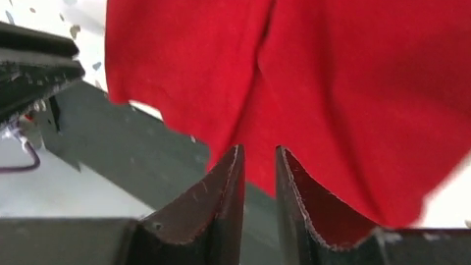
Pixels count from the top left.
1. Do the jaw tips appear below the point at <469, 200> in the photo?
Nope
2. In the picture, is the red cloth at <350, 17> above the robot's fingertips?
Yep
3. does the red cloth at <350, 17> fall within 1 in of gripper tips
Nope
